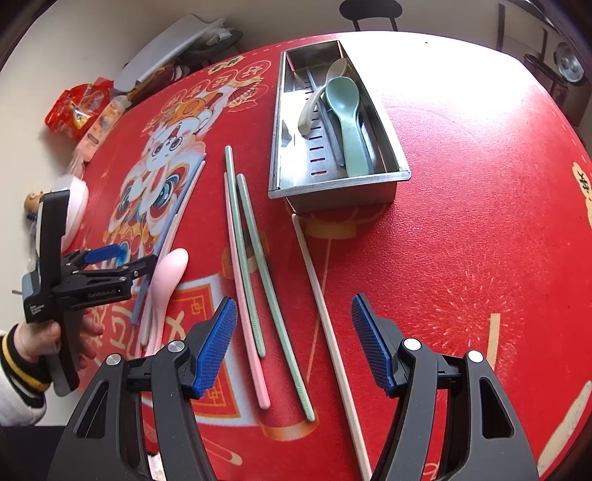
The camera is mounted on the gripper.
Input: So how far away from us is the green spoon at column 347, row 122 in this picture? Reply in plain English.
Output: Its depth is about 7 inches.
Input: Depth ordering question: the metal tray at column 333, row 185 in front of the beige spoon at column 312, row 101 relative to the camera?
Output: Yep.
Input: Distance from camera to the beige chopstick at column 322, row 306: does it exceed 4 inches?
Output: Yep.
Input: Please tell me the depth of point column 172, row 331 as seen from the camera. Reply in plain English.
Output: About 7 inches from the camera.
Input: Which lies at the greater depth: the pink spoon at column 166, row 281 or point column 409, row 264? Reply in plain English.
Output: The pink spoon at column 166, row 281 lies farther out.
Input: what depth is point column 310, row 105 at
Reply in plain English.
Output: Roughly 8 inches.
Input: please estimate depth for point column 433, row 286
Reply in plain English.
Output: Somewhere near 5 inches.
